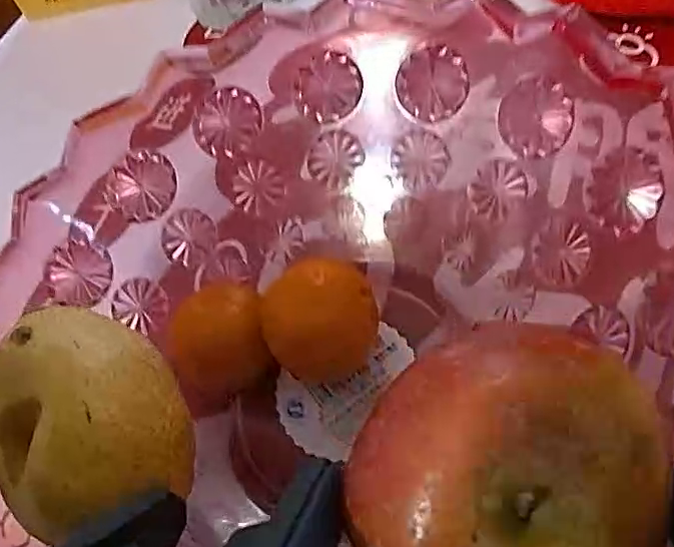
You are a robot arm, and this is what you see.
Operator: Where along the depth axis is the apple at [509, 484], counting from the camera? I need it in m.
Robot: 0.09 m.
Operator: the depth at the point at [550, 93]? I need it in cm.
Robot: 19 cm.
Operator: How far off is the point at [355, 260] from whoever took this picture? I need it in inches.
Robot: 9 in.
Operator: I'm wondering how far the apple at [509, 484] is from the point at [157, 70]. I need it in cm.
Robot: 21 cm.
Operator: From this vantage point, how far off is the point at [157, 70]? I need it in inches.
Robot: 9 in.
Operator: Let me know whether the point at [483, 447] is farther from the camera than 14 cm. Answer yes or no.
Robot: No.
